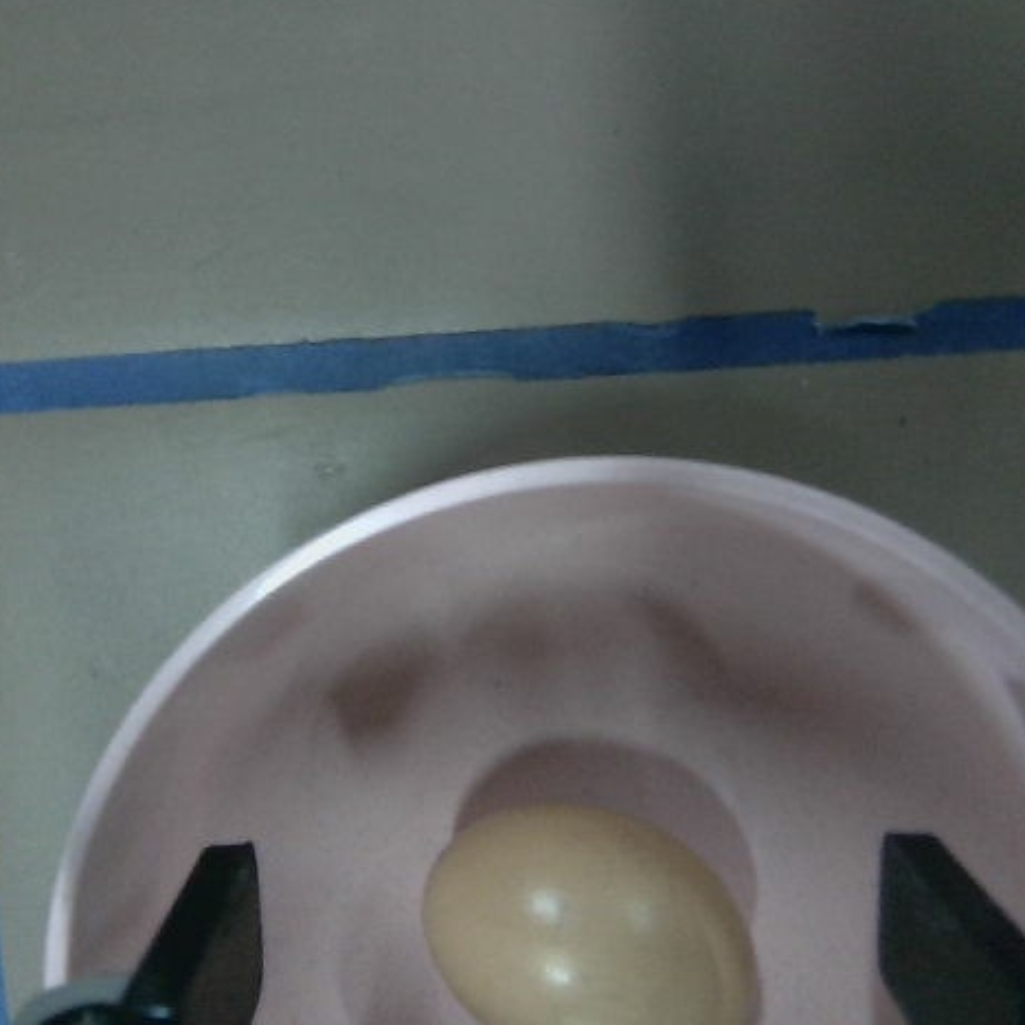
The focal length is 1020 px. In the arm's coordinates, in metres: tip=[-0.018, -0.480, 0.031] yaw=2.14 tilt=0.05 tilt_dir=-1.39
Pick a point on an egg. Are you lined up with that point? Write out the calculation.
Egg: pixel (587, 927)
Spot straight below the gripper: (559, 843)
Offset right in the picture ~ 0.004 m
Offset up in the picture ~ -0.011 m
Picture right, in the arm's axes = (cos(yaw), sin(yaw)) = (cos(2.14), sin(2.14)) = (-0.539, 0.842)
Picture up, in the arm's axes = (-sin(yaw), cos(yaw)) = (-0.842, -0.539)
Move = offset right * picture right + offset up * picture up = 0.004 * (-0.539, 0.842) + (-0.011) * (-0.842, -0.539) = (0.007, 0.009) m
Target = tip + move = (-0.018, -0.480) + (0.007, 0.009) = (-0.011, -0.471) m
Length of the move = sqrt(0.007**2 + 0.009**2) = 0.011 m
Lined up (within 0.02 m)? 0.011 < 0.02, so yes
